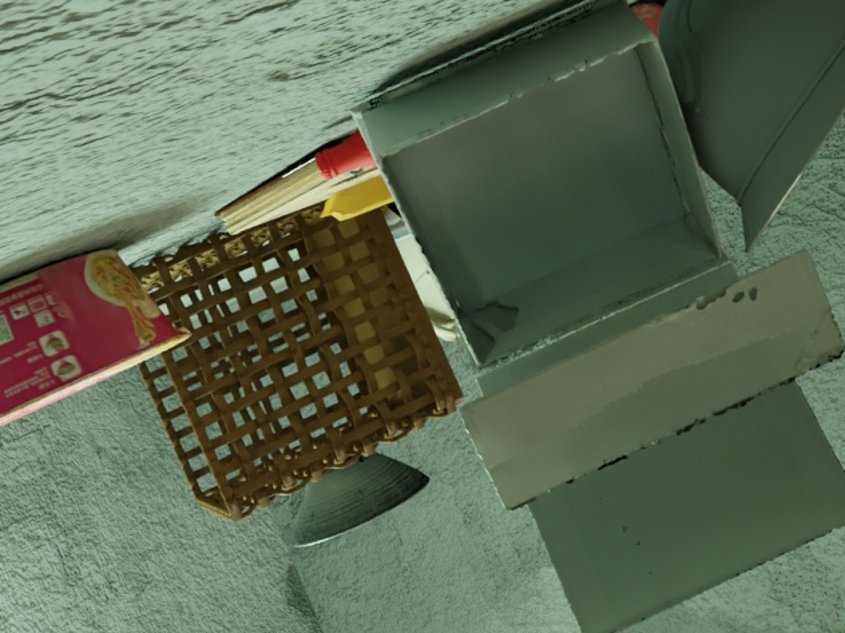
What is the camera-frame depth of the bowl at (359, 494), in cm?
112.5
